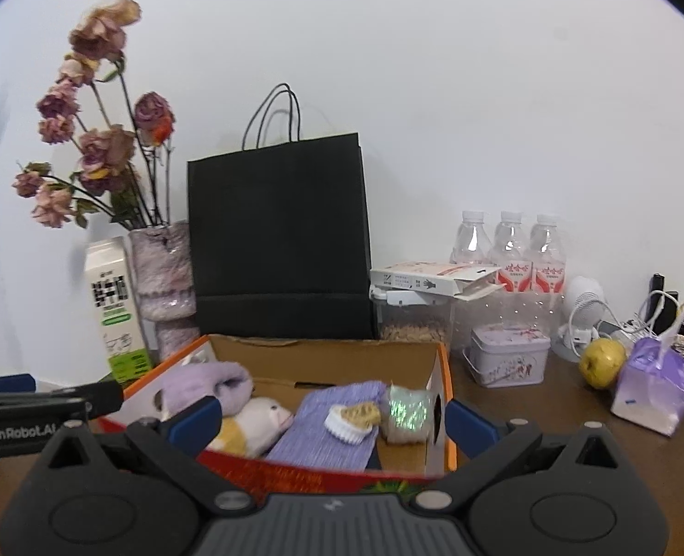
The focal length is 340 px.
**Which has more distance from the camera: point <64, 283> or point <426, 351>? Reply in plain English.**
Point <64, 283> is further away.

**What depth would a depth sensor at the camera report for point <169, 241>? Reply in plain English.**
45.7 centimetres, roughly.

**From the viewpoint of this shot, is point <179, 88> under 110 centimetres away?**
Yes

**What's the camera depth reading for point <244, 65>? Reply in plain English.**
Point <244, 65> sits about 49.9 centimetres away.

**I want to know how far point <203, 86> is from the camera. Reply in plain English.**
Point <203, 86> sits about 51.5 centimetres away.

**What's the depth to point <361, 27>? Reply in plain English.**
About 46.0 centimetres from the camera.

